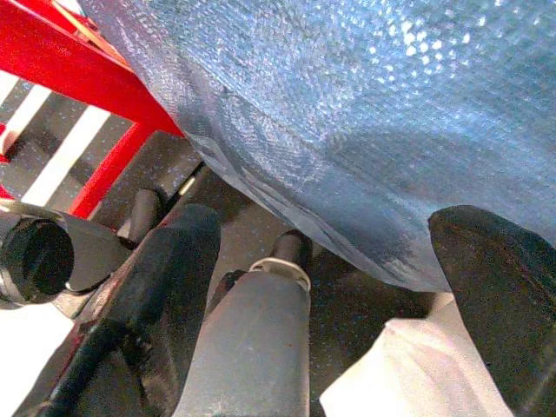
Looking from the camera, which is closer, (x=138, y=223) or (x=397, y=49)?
(x=397, y=49)

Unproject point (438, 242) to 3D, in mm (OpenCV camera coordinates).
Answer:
(47, 11, 103)

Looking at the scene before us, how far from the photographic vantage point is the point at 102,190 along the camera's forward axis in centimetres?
62.9

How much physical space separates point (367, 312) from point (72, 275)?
1.646 feet

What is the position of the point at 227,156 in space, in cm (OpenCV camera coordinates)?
(-4.5, -4.1, 30.9)

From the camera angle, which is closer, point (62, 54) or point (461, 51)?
point (461, 51)

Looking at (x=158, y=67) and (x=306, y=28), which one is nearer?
(x=306, y=28)

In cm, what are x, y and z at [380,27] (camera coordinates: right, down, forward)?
(2.7, -4.6, 9.2)

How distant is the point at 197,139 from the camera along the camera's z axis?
34.1 centimetres

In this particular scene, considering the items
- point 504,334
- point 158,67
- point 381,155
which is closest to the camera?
point 504,334

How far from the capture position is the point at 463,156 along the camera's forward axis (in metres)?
0.11

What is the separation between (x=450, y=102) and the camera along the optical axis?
0.316ft

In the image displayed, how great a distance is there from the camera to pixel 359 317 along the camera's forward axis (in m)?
0.67

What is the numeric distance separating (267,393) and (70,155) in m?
0.82

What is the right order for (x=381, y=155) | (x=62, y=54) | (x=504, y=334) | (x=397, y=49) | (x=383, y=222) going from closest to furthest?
(x=504, y=334) → (x=397, y=49) → (x=381, y=155) → (x=383, y=222) → (x=62, y=54)

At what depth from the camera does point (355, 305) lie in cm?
67.2

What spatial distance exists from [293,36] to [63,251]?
0.40 metres

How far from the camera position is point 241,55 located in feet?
0.45

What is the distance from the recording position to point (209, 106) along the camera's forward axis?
9.32 inches

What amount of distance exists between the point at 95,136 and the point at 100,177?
0.707 feet

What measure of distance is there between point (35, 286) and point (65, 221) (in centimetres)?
10.5

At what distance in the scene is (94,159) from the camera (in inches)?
30.43

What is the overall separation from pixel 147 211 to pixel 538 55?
2.327 ft
